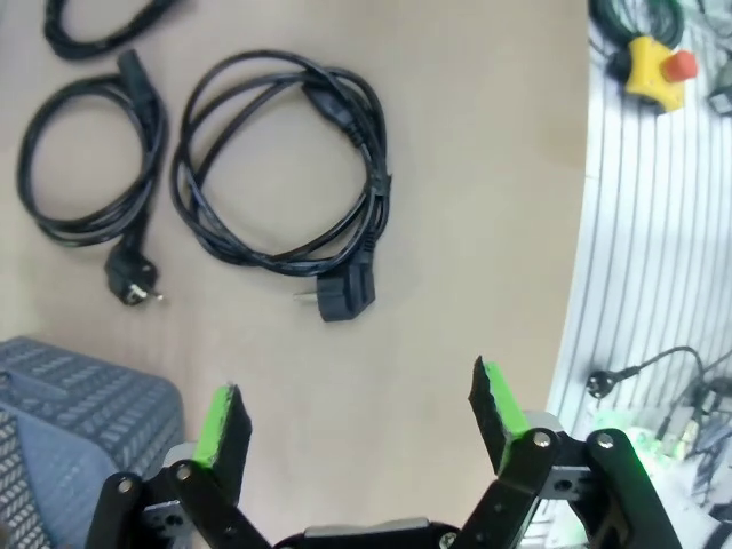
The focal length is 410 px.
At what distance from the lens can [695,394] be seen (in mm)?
446

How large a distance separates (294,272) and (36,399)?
0.202 meters

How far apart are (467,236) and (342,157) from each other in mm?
107

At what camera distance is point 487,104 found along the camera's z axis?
285mm

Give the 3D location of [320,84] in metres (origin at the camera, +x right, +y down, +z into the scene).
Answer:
(-0.033, -0.134, 0.261)

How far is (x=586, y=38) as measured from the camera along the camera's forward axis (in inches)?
10.97

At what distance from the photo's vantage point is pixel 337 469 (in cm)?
31.8

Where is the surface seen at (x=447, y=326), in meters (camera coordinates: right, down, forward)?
(0.059, 0.034, 0.305)

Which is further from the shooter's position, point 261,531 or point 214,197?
point 261,531

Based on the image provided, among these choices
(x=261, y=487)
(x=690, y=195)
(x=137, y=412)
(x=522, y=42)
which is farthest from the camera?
(x=690, y=195)

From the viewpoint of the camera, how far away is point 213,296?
0.968 ft

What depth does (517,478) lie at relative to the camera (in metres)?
0.082

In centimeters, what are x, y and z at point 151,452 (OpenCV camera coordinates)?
(-14.5, 11.5, 23.4)

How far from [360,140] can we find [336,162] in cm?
2.5

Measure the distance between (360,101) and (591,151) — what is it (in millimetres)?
321

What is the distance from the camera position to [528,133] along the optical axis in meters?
0.288

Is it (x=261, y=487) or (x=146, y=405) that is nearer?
(x=146, y=405)

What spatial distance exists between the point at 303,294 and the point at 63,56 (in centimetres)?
30.5

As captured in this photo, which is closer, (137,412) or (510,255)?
(137,412)

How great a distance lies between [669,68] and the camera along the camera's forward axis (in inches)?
13.77

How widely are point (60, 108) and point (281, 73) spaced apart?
0.207m

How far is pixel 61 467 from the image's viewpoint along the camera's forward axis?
0.307 metres

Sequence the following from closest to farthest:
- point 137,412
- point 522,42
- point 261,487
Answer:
point 137,412
point 522,42
point 261,487
